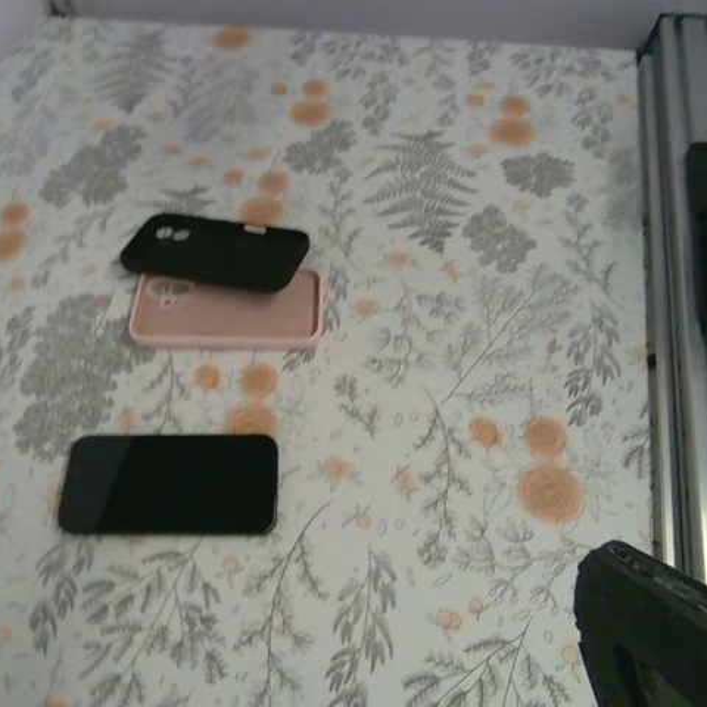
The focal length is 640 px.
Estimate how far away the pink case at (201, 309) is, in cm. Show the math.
Physical size ≈ 15.6 cm
Endpoints: (131, 309), (323, 309)
Size in pixels = 323 − 131 = 192 px
Depth = focal length × physical size / size in pixels = 640 × 15.6 / 192 = 52.0 cm
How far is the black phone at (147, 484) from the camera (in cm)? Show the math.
Physical size ≈ 14.9 cm
Endpoints: (64, 484), (277, 484)
Size in pixels = 277 − 64 = 213 px
Depth = focal length × physical size / size in pixels = 640 × 14.9 / 213 = 44.8 cm
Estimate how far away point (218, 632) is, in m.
0.384
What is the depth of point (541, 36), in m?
0.709
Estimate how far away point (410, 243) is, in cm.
53.7
